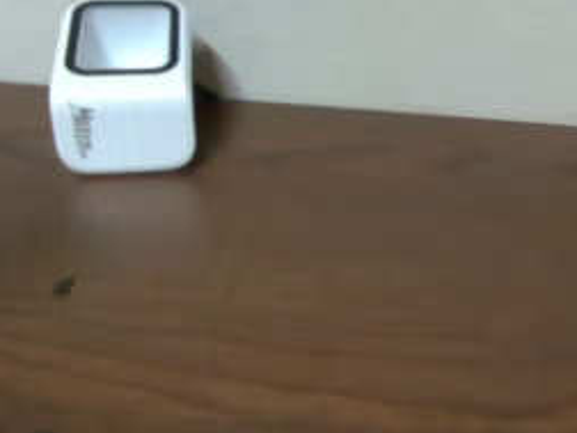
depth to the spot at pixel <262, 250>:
0.44 m.
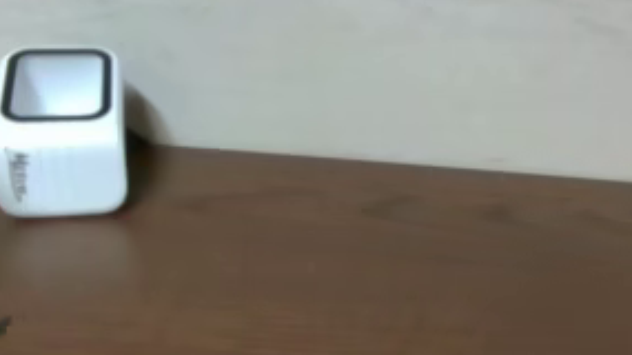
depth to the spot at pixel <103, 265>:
0.45 m.
